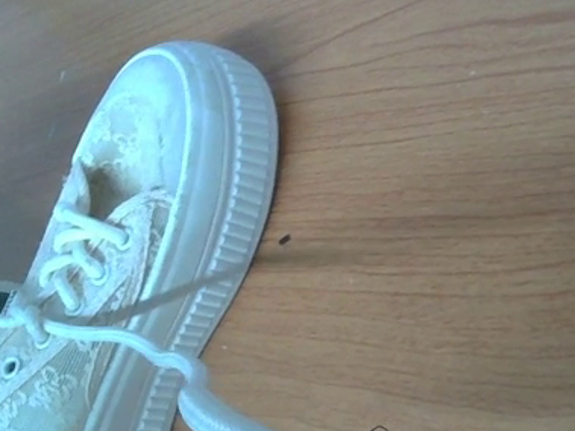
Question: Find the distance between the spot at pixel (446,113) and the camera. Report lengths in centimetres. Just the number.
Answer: 21.2

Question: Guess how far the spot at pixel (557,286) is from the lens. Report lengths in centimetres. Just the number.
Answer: 17.1

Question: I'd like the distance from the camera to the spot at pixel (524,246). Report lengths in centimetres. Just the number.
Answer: 18.1

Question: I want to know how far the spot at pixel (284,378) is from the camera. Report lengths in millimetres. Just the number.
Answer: 230

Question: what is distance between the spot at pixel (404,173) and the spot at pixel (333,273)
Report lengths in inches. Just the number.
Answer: 1.8

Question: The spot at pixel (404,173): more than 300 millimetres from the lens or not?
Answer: No.

